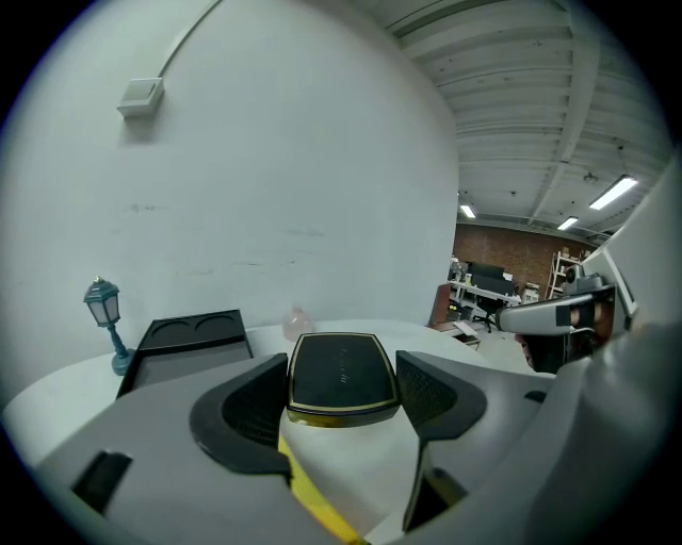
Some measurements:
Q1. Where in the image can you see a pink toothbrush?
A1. not in frame

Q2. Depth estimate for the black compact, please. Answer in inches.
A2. ~3.8 inches

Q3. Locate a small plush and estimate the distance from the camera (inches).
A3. not in this picture

